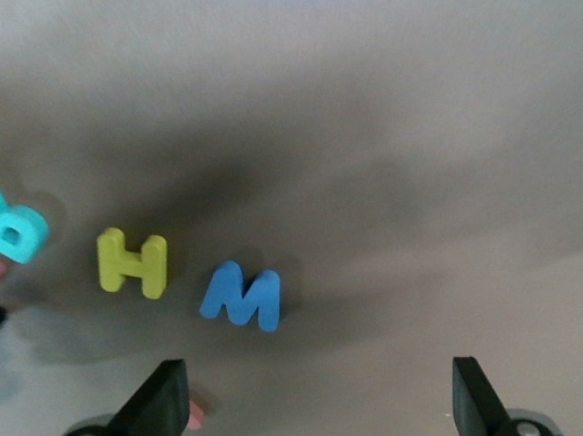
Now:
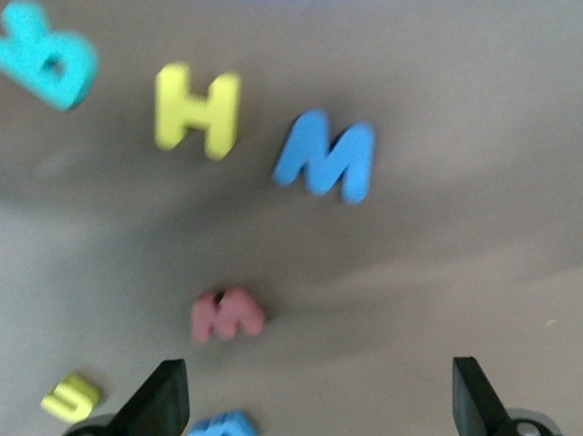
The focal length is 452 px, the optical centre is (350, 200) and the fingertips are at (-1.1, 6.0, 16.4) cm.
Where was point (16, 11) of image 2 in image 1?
out of view
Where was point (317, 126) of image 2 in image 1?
[231, 275]
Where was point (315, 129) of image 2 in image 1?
[230, 278]
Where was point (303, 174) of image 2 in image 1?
[225, 310]
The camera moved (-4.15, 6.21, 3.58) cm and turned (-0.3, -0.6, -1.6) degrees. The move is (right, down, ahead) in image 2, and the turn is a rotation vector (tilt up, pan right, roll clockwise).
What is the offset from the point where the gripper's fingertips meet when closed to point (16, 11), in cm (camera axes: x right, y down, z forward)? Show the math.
In image 1: out of view, so can't triangulate
Depth ≈ 16.2 cm
Right of the camera ≈ -12.1 cm
Down from the camera ≈ -6.9 cm
From the fingertips = (right, down, depth) - fingertips = (-12.1, -6.9, 16.2) - (-1.1, 6.0, 16.4) = (-11.0, -12.9, -0.2) cm
If I closed now, would that point be between the fingertips? no
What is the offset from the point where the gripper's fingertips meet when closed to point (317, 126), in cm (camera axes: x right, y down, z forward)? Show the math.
In image 1: (231, 275)
Lens distortion: small
With the camera's turn undone = (231, 275) rotated by (0.3, 0.6, 1.6) degrees = (234, 269)
Shift in y = 269 - 126 = 143 px
Pixels from centre = 269 - 200 = 69 px
Depth = (focal length * move down - pixels from centre * move ahead) / shift = (452 * 6.21 - 69 * 3.58) / 143 = (2806.92 - 247.02) / 143 = 2559.9 / 143 = 17.9 cm
Right of the camera = (x - centre x) * depth / focal length = (317 - 350) * 17.9 / 452 = -1.3 cm
Down from the camera = (y - centre y) * depth / focal length = (126 - 200) * 17.9 / 452 = -2.9 cm
From the fingertips = (right, down, depth) - fingertips = (-1.3, -2.9, 17.9) - (-1.1, 6.0, 16.4) = (-0.2, -8.9, 1.5) cm
If I closed now, would that point be between the fingertips? no
